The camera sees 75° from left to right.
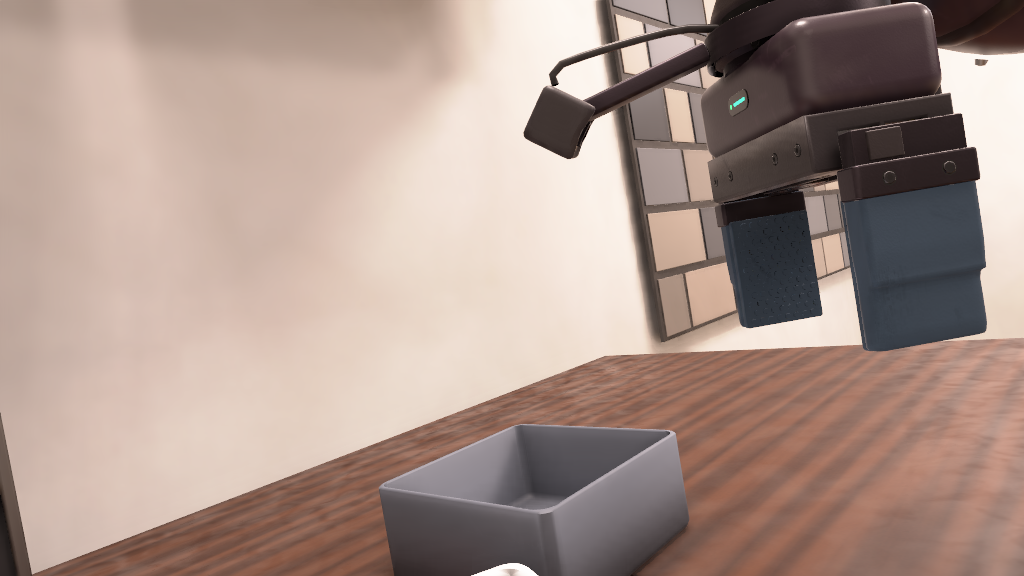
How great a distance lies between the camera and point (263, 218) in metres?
0.947

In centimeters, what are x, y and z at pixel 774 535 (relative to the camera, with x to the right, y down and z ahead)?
(17.7, 16.7, 45.5)

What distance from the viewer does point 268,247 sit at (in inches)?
37.32

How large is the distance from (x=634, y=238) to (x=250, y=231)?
1002mm

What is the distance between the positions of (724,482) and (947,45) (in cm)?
37.8

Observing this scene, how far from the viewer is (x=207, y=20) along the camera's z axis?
3.005 feet

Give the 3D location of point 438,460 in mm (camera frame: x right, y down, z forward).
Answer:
(-57, 134, 524)

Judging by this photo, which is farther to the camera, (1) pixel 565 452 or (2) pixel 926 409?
(2) pixel 926 409

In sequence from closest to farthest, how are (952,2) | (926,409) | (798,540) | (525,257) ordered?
(952,2)
(798,540)
(926,409)
(525,257)

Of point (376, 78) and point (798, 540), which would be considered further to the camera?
point (376, 78)

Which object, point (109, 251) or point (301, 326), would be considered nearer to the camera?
point (109, 251)

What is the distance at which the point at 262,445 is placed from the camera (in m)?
0.912

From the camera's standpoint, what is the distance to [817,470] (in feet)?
1.831

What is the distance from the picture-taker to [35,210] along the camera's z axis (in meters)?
0.747

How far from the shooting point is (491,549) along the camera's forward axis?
16.05 inches

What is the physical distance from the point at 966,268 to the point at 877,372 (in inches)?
28.12

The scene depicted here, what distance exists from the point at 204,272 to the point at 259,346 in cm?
12.3

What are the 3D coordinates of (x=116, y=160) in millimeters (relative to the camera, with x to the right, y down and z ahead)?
(-477, -154, 813)

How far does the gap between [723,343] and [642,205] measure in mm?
576

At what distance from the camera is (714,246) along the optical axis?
1925mm

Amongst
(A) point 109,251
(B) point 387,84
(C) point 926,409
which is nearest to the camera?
(C) point 926,409

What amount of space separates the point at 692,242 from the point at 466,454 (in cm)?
140.9

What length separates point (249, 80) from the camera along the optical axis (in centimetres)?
95.3
